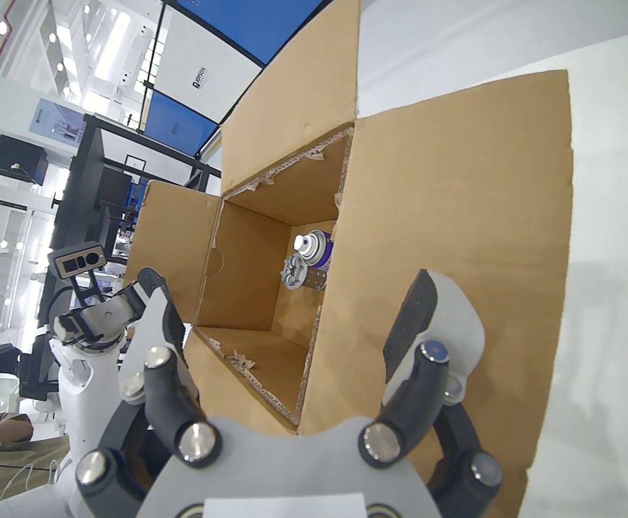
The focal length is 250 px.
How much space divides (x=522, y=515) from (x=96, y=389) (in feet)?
1.908

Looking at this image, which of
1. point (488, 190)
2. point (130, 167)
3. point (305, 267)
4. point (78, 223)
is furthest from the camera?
point (130, 167)

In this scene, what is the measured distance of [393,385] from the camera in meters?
0.077

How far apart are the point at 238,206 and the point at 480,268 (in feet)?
1.314

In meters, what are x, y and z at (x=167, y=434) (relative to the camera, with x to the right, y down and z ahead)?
(-0.037, 0.045, 0.059)

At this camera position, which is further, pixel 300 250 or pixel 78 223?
pixel 78 223

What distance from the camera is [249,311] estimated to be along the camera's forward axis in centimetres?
46.6

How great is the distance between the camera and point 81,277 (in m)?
0.368

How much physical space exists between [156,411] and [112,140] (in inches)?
189.98

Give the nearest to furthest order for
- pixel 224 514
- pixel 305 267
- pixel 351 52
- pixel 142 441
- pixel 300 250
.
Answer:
pixel 224 514, pixel 142 441, pixel 351 52, pixel 300 250, pixel 305 267

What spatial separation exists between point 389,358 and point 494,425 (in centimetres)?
6.8

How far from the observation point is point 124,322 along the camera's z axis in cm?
32.0

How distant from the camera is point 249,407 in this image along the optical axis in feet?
0.690

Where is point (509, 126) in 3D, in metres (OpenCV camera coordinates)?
(0.102, -0.069, 0.125)

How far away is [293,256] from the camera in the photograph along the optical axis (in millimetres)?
384

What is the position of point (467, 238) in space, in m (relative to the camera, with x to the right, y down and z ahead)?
(0.081, -0.010, 0.130)

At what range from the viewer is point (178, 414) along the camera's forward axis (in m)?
0.062

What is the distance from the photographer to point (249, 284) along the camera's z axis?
1.523 ft

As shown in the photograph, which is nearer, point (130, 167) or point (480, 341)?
point (480, 341)

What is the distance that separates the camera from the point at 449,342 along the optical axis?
0.257ft

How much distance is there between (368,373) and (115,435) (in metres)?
0.127

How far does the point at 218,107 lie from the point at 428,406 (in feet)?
11.694
